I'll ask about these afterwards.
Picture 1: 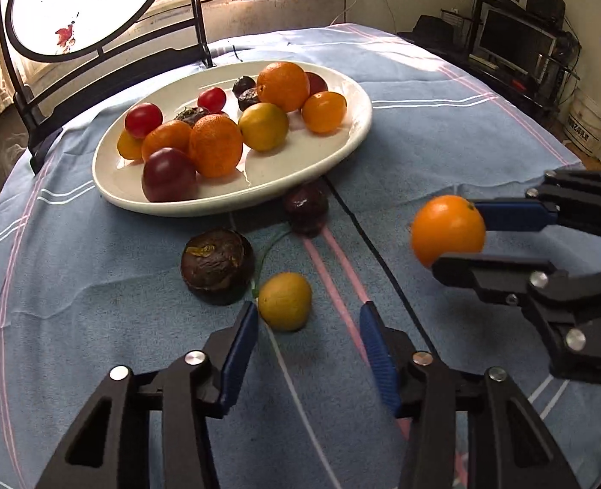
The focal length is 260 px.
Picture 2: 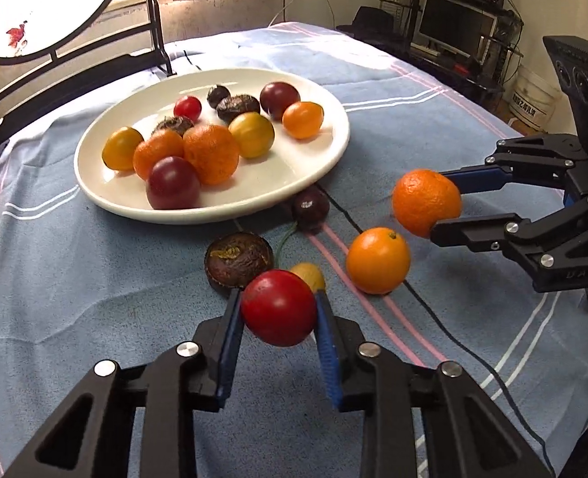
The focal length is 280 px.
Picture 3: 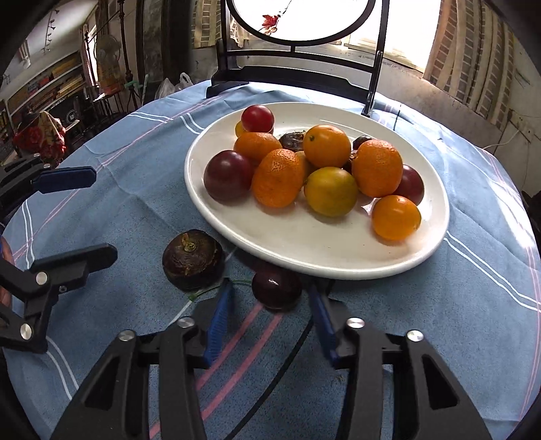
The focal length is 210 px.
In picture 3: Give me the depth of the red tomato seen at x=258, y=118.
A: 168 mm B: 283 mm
A: 168 mm
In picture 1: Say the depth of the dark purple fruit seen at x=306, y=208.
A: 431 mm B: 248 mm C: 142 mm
C: 142 mm
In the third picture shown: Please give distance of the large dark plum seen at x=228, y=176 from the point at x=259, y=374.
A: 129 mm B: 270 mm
A: 129 mm
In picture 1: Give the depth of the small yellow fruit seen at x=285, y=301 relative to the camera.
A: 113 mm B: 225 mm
A: 113 mm
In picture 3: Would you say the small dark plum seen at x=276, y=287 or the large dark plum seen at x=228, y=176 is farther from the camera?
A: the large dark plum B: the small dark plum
A: the large dark plum
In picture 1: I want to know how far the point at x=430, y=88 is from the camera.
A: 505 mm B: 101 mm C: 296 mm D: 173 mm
C: 296 mm
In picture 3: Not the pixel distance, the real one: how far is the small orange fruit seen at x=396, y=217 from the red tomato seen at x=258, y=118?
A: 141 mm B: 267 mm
A: 141 mm
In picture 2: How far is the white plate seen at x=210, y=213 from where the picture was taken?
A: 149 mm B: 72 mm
A: 149 mm
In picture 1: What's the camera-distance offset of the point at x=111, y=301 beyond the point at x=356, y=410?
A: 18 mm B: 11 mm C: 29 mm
C: 29 mm
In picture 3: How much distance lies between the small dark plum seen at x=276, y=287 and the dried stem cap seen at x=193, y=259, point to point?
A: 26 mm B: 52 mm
B: 52 mm
